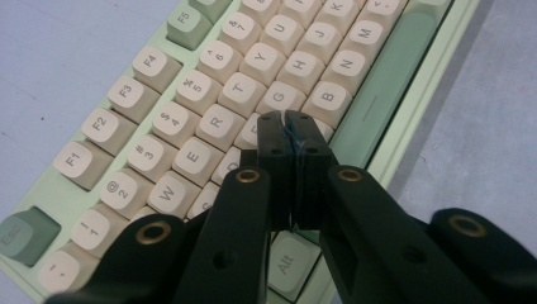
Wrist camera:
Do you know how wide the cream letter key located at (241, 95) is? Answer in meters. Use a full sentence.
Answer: The true width of the cream letter key located at (241, 95) is 0.016 m.
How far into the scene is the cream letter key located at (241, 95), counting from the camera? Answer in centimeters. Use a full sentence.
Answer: The cream letter key located at (241, 95) appears at a camera distance of 12.6 cm.
